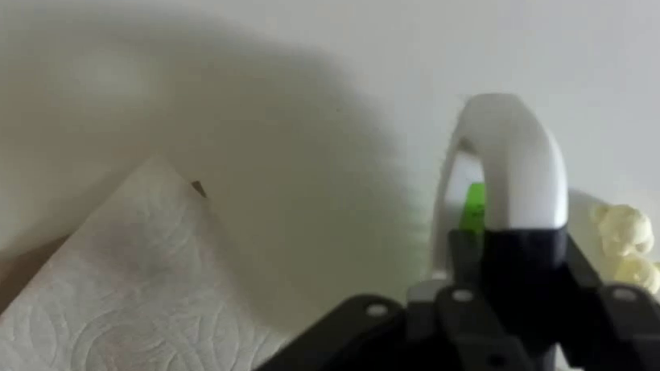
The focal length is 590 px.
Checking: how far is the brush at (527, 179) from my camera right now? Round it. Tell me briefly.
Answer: 0.14 m or so.
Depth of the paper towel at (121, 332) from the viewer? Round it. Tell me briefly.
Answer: Roughly 0.24 m from the viewpoint.
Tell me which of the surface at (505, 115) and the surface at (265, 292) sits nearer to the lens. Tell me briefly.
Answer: The surface at (505, 115).
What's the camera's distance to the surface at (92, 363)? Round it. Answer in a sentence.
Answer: That's 0.24 m.
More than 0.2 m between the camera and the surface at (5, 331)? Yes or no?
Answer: Yes
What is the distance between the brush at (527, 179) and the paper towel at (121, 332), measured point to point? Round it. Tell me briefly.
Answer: Looks like 0.17 m.
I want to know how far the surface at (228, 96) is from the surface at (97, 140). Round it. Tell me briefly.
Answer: About 0.05 m, straight-line.
